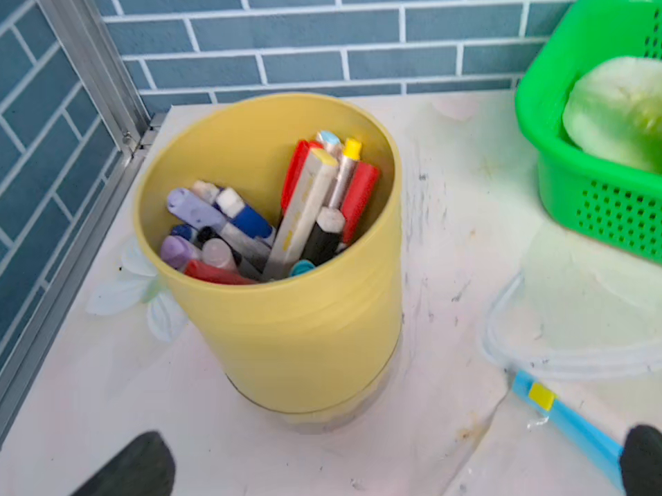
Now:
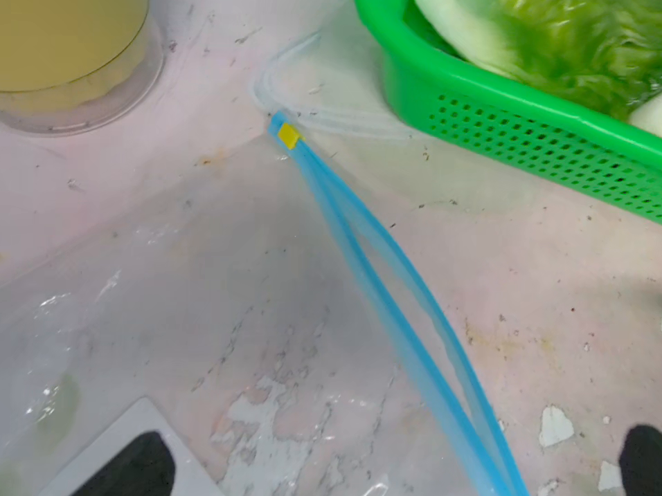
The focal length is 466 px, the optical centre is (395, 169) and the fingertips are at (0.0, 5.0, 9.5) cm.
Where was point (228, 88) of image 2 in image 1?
[460, 349]
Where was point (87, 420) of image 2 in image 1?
out of view
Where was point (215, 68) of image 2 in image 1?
[443, 331]
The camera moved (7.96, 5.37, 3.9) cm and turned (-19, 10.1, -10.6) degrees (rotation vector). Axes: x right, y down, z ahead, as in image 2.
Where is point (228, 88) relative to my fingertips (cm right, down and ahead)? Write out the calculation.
Match in image 1: (460, 349)
Lens distortion: small
Without the rotation = (460, 349) rotated by (19, -10.1, 10.6) degrees = (358, 187)
Disparity in x = 358 - 228 = 130 px
Pixels from centre = 358 - 395 = -37 px
Depth = (focal length * move right - pixels from centre * move ahead) / disparity = (466 * 7.96 - (-37) * 3.9) / 130 = (3709.36 - (-144.3)) / 130 = 3853.66 / 130 = 29.6 cm
Right of the camera: about -10.6 cm
Down from the camera: about -4.9 cm
From the fingertips = (right, down, depth) - fingertips = (-10.6, -4.9, 29.6) - (0.0, 5.0, 9.5) = (-10.6, -9.9, 20.1) cm
Is that point where the fingertips would close? no
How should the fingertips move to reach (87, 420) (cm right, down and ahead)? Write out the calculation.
Match in image 1: out of view, so can't triangulate
Depth by eye: about 20.7 cm
Right of the camera: about -13.7 cm
Down from the camera: about 10.4 cm
From the fingertips = (right, down, depth) - fingertips = (-13.7, 10.4, 20.7) - (0.0, 5.0, 9.5) = (-13.7, 5.4, 11.2) cm
Is that point where the fingertips would close? no
